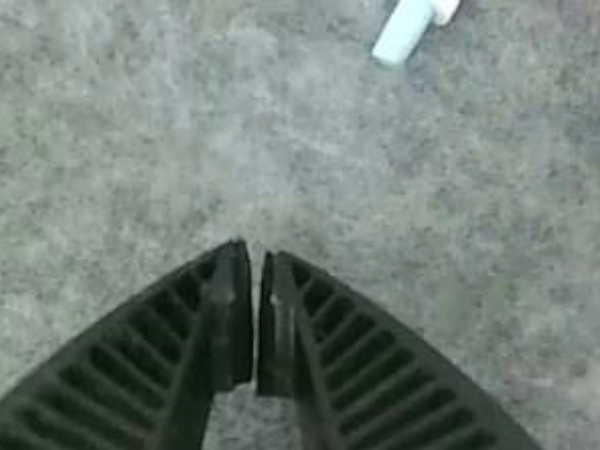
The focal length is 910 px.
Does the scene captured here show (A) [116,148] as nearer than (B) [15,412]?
No

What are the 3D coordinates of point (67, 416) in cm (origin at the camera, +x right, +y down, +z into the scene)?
(-2.4, 1.9, 9.7)

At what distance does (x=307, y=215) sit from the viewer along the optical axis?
139mm

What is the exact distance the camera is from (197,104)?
13.6 centimetres

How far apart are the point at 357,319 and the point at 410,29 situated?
48mm

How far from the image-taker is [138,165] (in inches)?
5.34

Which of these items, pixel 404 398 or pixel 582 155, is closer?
pixel 404 398

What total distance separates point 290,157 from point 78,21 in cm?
3.7

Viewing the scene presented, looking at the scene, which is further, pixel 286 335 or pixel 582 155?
pixel 582 155

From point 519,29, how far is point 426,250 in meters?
0.038

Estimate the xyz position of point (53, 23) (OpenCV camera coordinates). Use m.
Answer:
(-0.036, -0.030, 0.133)

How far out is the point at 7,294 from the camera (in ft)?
0.439

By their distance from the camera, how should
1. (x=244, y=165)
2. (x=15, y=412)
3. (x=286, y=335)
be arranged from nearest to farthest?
(x=15, y=412) → (x=286, y=335) → (x=244, y=165)

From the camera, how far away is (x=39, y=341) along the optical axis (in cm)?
13.4

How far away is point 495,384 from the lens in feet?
0.470

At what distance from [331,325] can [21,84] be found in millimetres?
58

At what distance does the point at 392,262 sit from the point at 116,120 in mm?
47

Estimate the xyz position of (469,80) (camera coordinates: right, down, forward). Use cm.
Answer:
(2.7, -2.3, 14.2)

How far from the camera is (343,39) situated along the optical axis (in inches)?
5.48

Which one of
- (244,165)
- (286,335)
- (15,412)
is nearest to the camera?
(15,412)

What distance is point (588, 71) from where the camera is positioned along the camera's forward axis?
0.145m

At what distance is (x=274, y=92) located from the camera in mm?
138

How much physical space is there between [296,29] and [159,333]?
5.3 cm
